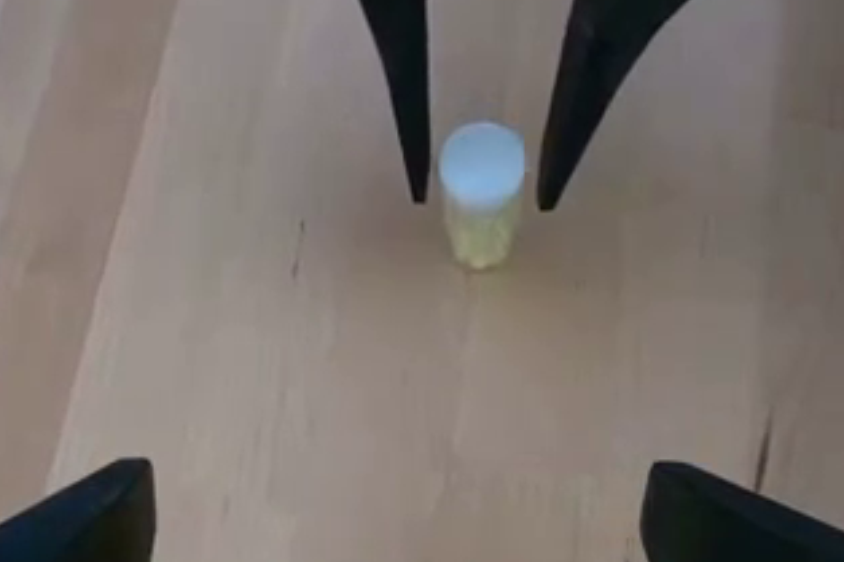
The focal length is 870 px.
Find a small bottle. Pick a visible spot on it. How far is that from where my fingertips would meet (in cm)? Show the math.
Where the fingertips would meet: pixel (397, 516), depth ≈ 11.0 cm
Small bottle: pixel (485, 149), depth ≈ 25.5 cm
Forward = object depth - fingertip depth = 25.5 - 11.0 = 14.5 cm
Right of the fingertips ≈ 3.9 cm
Down from the fingertips ≈ -8.2 cm
Distance = sqrt(forward^2 + right^2 + down^2) = sqrt(14.5^2 + 3.9^2 + (-8.2)^2) = 17.1 cm
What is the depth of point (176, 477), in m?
0.31
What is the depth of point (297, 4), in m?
0.35
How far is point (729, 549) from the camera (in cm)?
8.7
